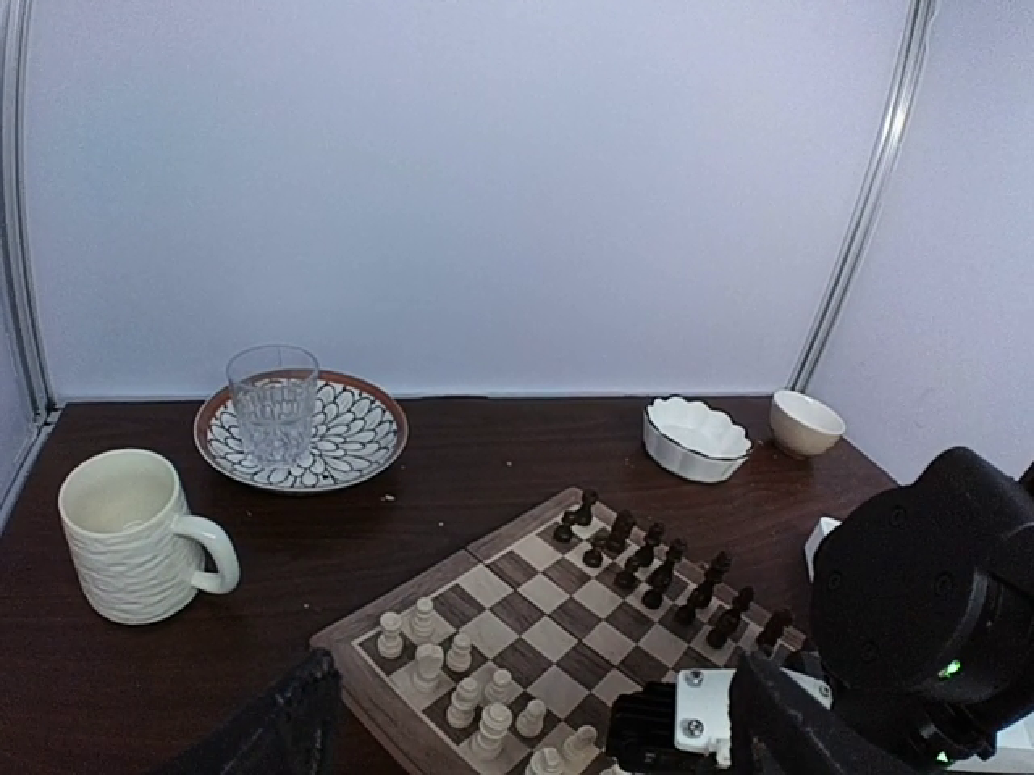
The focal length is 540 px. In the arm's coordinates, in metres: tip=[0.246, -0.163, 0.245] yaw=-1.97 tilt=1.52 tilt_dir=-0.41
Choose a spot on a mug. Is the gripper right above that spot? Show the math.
Mug: at (134, 533)
Where the gripper would land: below the image
Offset right in the image ~ -0.219 m
Offset up in the image ~ 0.138 m
Image right, in the arm's axes = (cos(yaw), sin(yaw)) = (cos(-1.97), sin(-1.97)) = (-0.389, -0.921)
Image up, in the arm's axes = (-sin(yaw), cos(yaw)) = (0.921, -0.389)
Move = offset right * image right + offset up * image up = -0.219 * (-0.389, -0.921) + 0.138 * (0.921, -0.389) = (0.212, 0.148) m
Target = tip + move = (0.246, -0.163) + (0.212, 0.148) = (0.458, -0.015) m
Length of the move = sqrt(0.212**2 + 0.148**2) = 0.259 m
Lined up (within 0.02 m)? 0.259 >= 0.02, so no
